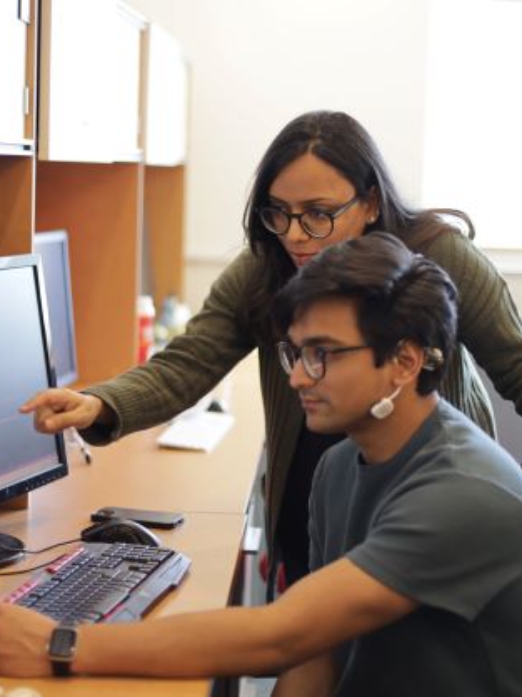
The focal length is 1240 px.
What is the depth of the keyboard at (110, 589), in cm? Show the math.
Edges: (23, 584), (180, 583)
Actual span ≈ 21.4 cm
Span in pixels = √((180 - 23)² + (584 - 583)²) = 157 px
Distance from the camera = focal length · actual span / span in pixels = 1240 · 21.4 / 157 = 169.0 cm
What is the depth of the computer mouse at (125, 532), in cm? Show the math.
Edges: (79, 536), (160, 541)
Actual span ≈ 12.7 cm
Span in pixels = √((160 - 79)² + (541 - 536)²) = 81 px
Distance from the camera = focal length · actual span / span in pixels = 1240 · 12.7 / 81 = 194.4 cm
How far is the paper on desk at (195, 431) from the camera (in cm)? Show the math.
Edges: (157, 443), (233, 417)
Actual span ≈ 19.0 cm
Span in pixels = √((233 - 157)² + (443 - 417)²) = 80 px
Distance from the camera = focal length · actual span / span in pixels = 1240 · 19.0 / 80 = 294.5 cm
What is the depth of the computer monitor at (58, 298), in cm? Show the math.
Edges: (50, 230), (61, 386)
Actual span ≈ 36.8 cm
Span in pixels = √((61 - 50)² + (386 - 230)²) = 156 px
Distance from the camera = focal length · actual span / span in pixels = 1240 · 36.8 / 156 = 292.5 cm
